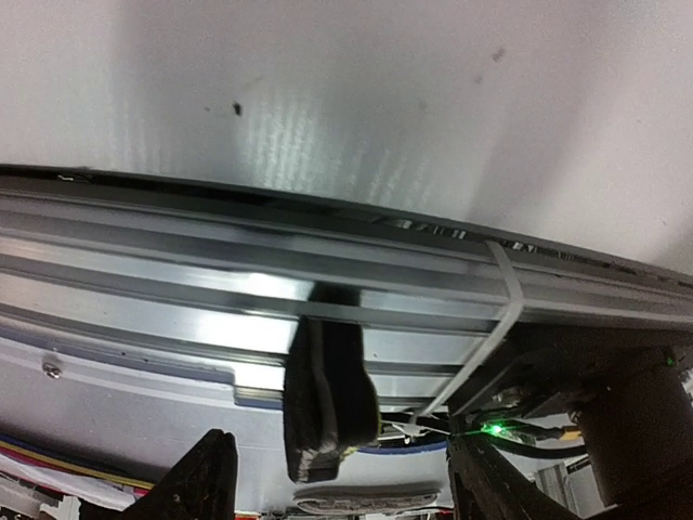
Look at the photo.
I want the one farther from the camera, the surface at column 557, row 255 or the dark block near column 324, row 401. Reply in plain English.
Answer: Of the surface at column 557, row 255 and the dark block near column 324, row 401, the more distant from the viewpoint is the surface at column 557, row 255.
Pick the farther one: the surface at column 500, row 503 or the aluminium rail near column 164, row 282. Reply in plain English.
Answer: Comparing the surface at column 500, row 503 with the aluminium rail near column 164, row 282, the object at greater depth is the aluminium rail near column 164, row 282.
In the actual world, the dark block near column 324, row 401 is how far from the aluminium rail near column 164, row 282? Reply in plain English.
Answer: The straight-line distance between the dark block near column 324, row 401 and the aluminium rail near column 164, row 282 is 2.2 inches.
